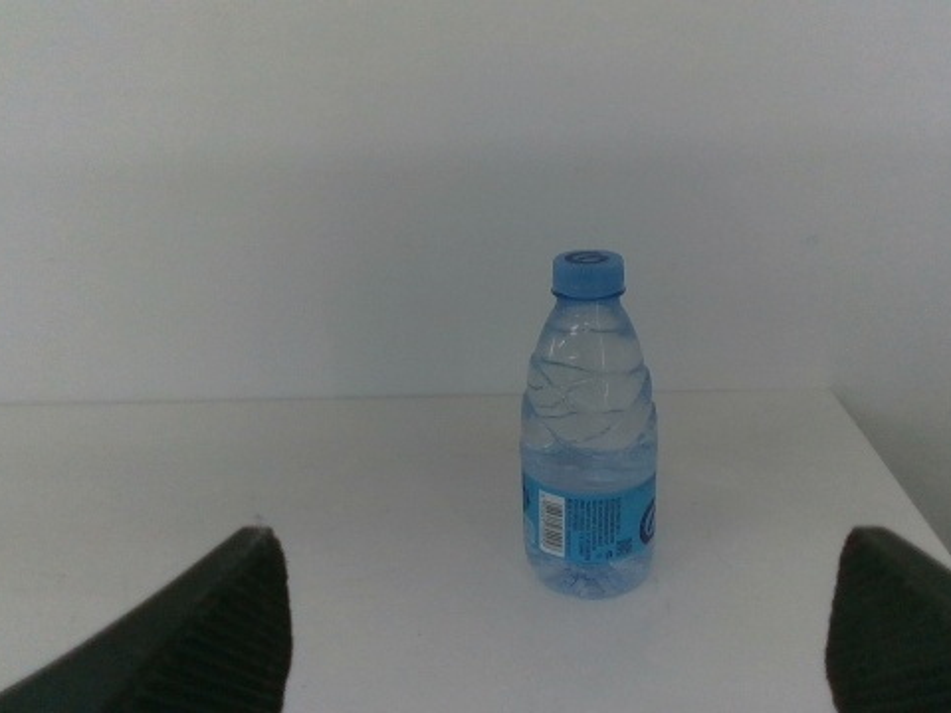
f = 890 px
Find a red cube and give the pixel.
no red cube in this image
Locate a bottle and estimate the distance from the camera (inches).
x=591, y=428, 15.5 inches
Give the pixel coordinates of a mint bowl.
not in the image
